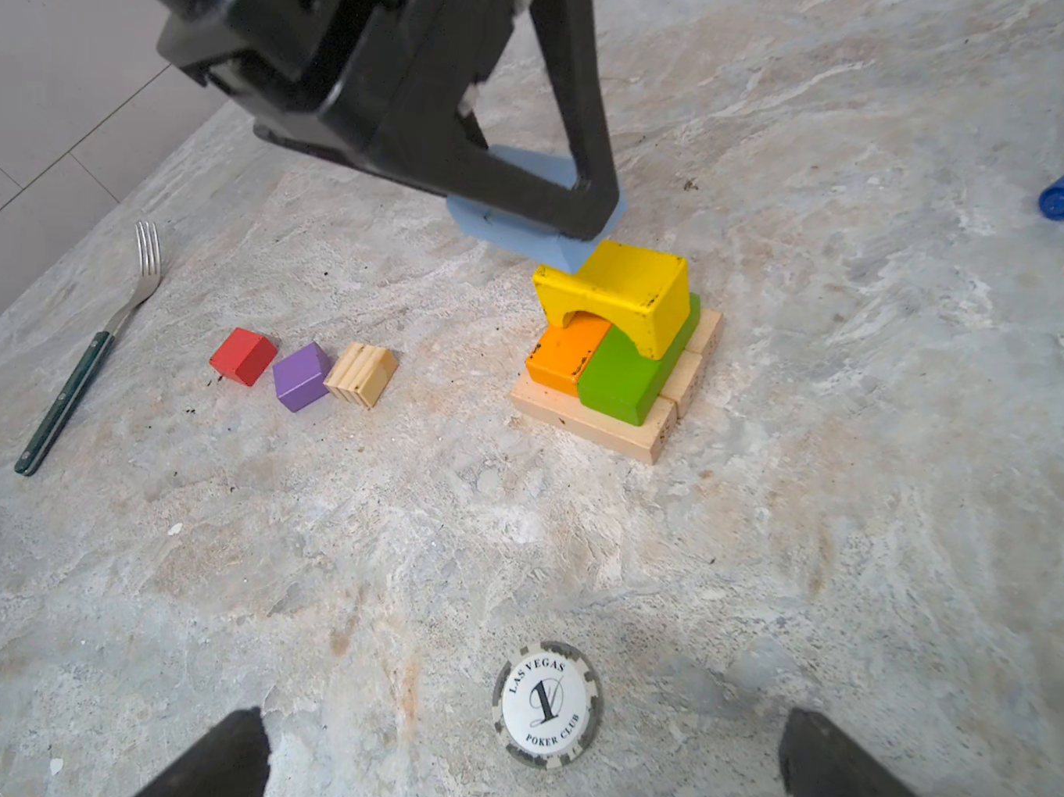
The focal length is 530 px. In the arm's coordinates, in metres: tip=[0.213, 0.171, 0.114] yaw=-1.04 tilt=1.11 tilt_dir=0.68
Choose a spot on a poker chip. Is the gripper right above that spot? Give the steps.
Poker chip: pixel (549, 706)
Where the gripper would land: (607, 787)
Offset right in the image ~ -0.019 m
Offset up in the image ~ 0.024 m
Image right, in the arm's axes = (cos(yaw), sin(yaw)) = (cos(-1.04), sin(-1.04)) = (0.506, -0.862)
Image up, in the arm's axes = (-sin(yaw), cos(yaw)) = (0.862, 0.506)
Move = offset right * image right + offset up * image up = -0.019 * (0.506, -0.862) + 0.024 * (0.862, 0.506) = (0.011, 0.029) m
New position = tip + move = (0.213, 0.171) + (0.011, 0.029) = (0.224, 0.200) m
Length of the move = sqrt(0.011**2 + 0.029**2) = 0.031 m
Lined up (within 0.02 m)? 0.031 >= 0.02, so no
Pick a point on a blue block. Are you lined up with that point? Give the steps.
Blue block: pixel (571, 257)
Where the gripper would land: (607, 787)
Offset right in the image ~ 0.019 m (measured in the arm's xy plane; from this camera angle, the point appears left of the landing spot)
Offset up in the image ~ 0.125 m
Image right, in the arm's axes = (cos(yaw), sin(yaw)) = (cos(-1.04), sin(-1.04)) = (0.506, -0.862)
Image up, in the arm's axes = (-sin(yaw), cos(yaw)) = (0.862, 0.506)
Move = offset right * image right + offset up * image up = 0.019 * (0.506, -0.862) + 0.125 * (0.862, 0.506) = (0.117, 0.047) m
New position = tip + move = (0.213, 0.171) + (0.117, 0.047) = (0.330, 0.218) m
Length of the move = sqrt(0.117**2 + 0.047**2) = 0.126 m
Lined up (within 0.02 m)? 0.126 >= 0.02, so no
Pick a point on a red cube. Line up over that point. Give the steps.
Red cube: pixel (242, 358)
Where the gripper would land: (607, 787)
Offset right in the image ~ -0.206 m
Offset up in the image ~ 0.224 m
Image right, in the arm's axes = (cos(yaw), sin(yaw)) = (cos(-1.04), sin(-1.04)) = (0.506, -0.862)
Image up, in the arm's axes = (-sin(yaw), cos(yaw)) = (0.862, 0.506)
Move = offset right * image right + offset up * image up = -0.206 * (0.506, -0.862) + 0.224 * (0.862, 0.506) = (0.089, 0.291) m
New position = tip + move = (0.213, 0.171) + (0.089, 0.291) = (0.302, 0.462) m
Length of the move = sqrt(0.089**2 + 0.291**2) = 0.304 m
Lined up before the move (within 0.02 m)? 0.304 >= 0.02, so no
